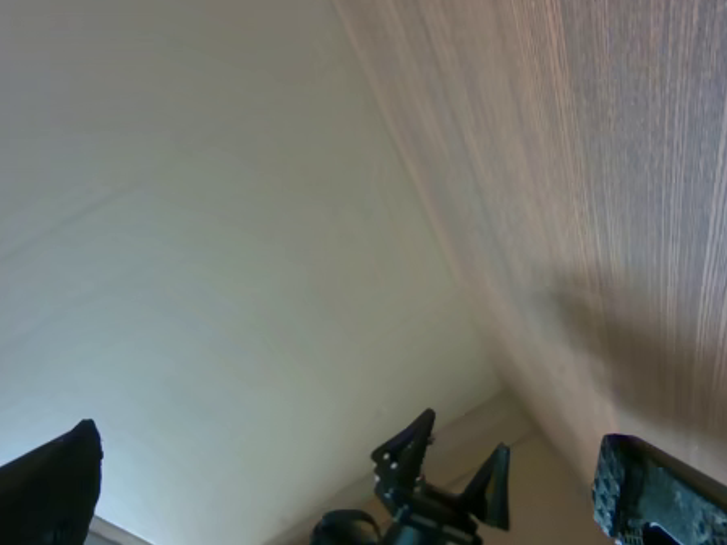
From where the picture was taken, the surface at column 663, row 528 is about 0.079 meters away.
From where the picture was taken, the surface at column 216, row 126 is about 0.592 meters away.
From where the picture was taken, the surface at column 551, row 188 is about 0.345 meters away.
